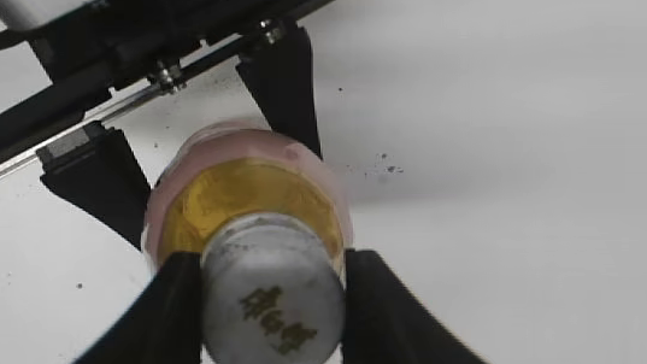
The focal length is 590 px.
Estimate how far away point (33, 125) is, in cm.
19.5
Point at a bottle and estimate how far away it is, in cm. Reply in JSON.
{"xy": [245, 197], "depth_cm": 14.0}
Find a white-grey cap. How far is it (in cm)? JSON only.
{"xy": [274, 295], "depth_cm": 10.3}
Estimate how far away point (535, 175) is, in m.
0.38
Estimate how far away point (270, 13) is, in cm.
21.0
